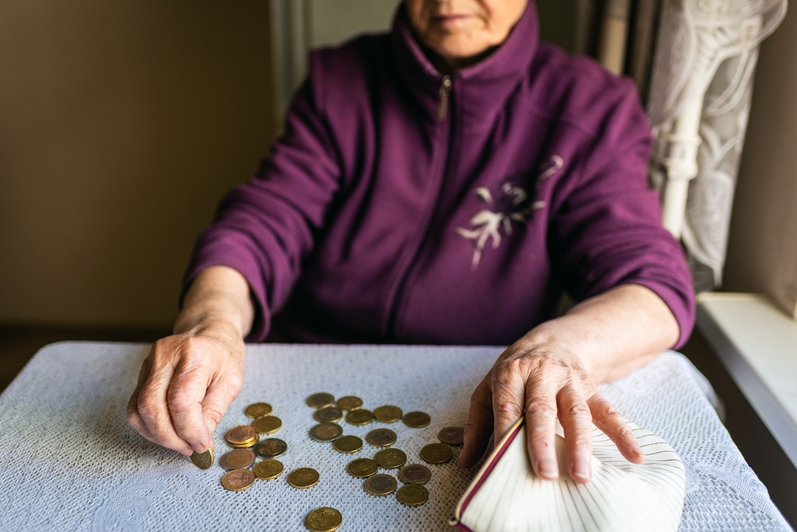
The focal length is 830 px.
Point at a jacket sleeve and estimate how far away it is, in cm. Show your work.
Pixel: (619, 221)
Edges: (609, 109), (674, 346)
Span in the image = sqrt((674 - 609)^2 + (346 - 109)^2) = 246 px
True span ≈ 29.0 cm
Depth = focal length * true span / span in the image = 830 * 29.0 / 246 = 97.8 cm
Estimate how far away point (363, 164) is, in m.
1.073
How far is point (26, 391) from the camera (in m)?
0.815
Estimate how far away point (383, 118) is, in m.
1.066
